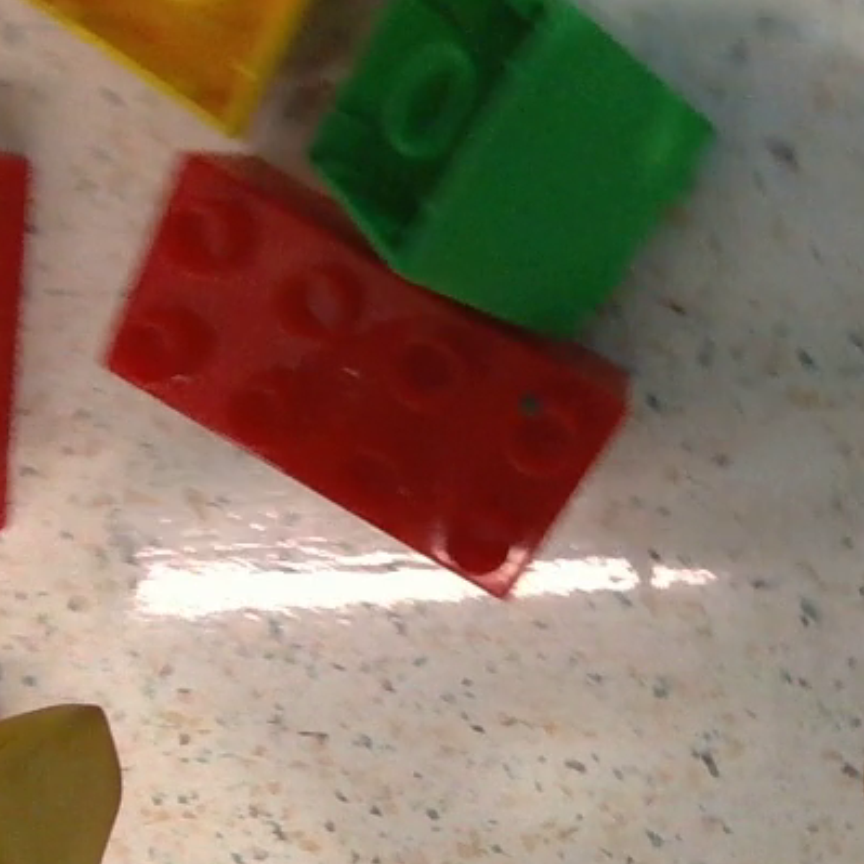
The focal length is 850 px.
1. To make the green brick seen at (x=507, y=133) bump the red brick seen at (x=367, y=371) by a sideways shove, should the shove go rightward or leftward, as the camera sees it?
leftward
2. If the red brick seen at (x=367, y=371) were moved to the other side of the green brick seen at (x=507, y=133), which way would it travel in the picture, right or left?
right
